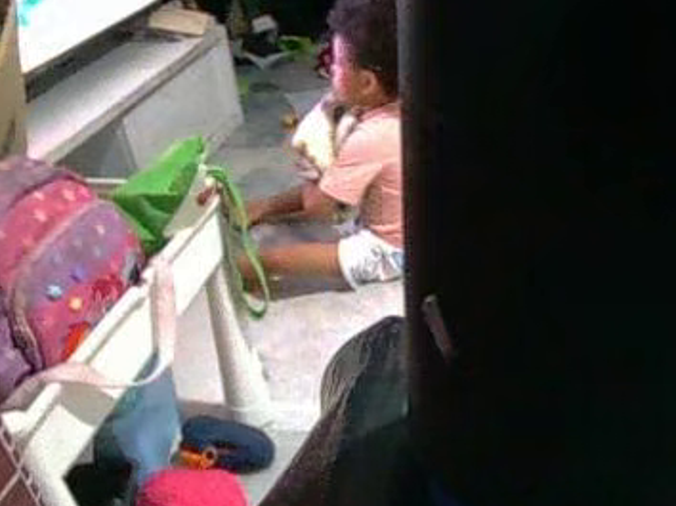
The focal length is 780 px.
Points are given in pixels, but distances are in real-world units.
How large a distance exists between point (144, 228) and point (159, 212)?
2.6cm

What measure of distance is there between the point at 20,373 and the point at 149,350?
0.546 ft

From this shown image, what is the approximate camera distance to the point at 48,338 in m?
0.796

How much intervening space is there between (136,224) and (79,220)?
4.51 inches

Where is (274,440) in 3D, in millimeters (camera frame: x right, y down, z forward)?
(-100, 298, 1246)

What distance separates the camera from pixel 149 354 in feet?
3.038

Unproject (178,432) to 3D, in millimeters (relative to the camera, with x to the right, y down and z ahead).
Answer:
(-241, 276, 1217)

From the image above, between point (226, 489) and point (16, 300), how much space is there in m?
0.447

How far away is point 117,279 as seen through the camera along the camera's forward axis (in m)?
0.885

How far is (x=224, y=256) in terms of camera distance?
3.629 feet

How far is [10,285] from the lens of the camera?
77.5 centimetres

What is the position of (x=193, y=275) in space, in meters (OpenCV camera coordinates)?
(-0.181, 0.031, 1.030)

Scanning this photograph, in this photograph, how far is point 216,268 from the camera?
42.85 inches

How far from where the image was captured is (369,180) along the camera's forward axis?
147.8 centimetres

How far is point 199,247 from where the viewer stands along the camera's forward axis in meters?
1.034

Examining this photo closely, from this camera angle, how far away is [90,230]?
2.859ft
